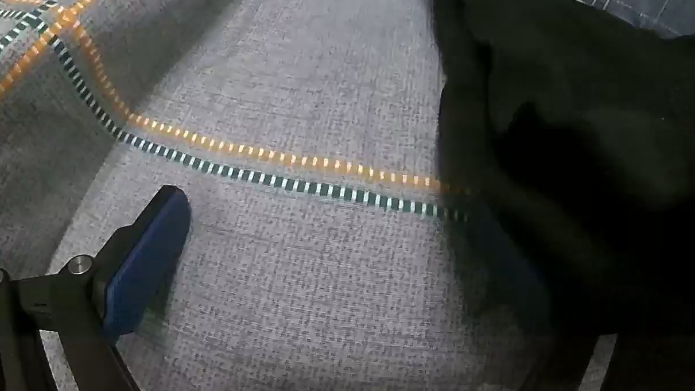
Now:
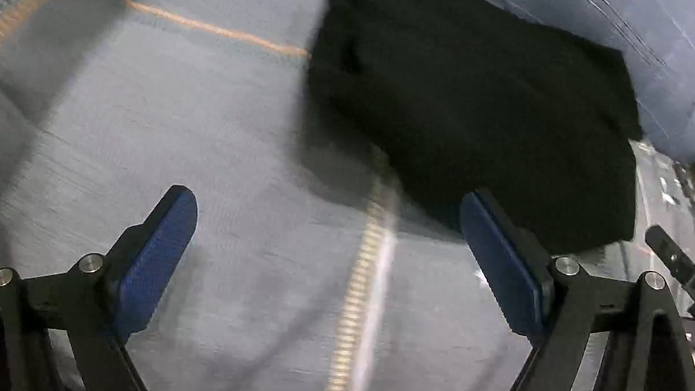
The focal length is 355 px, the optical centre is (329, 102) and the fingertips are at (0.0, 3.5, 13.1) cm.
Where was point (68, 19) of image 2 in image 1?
[18, 167]
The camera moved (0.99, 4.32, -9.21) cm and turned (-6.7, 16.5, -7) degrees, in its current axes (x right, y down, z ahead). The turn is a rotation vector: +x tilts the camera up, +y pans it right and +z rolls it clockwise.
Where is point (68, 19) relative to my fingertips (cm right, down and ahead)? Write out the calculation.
Same point in image 1: (18, 167)
Lens distortion: too large to triangulate
Depth ≈ 14.4 cm
Right of the camera ≈ -13.6 cm
Down from the camera ≈ -4.3 cm
Offset = (right, down, depth) − fingertips = (-13.6, -4.3, 14.4) − (0.0, 3.5, 13.1) = (-13.6, -7.8, 1.3) cm
Would the fingertips close on that exact spot? no
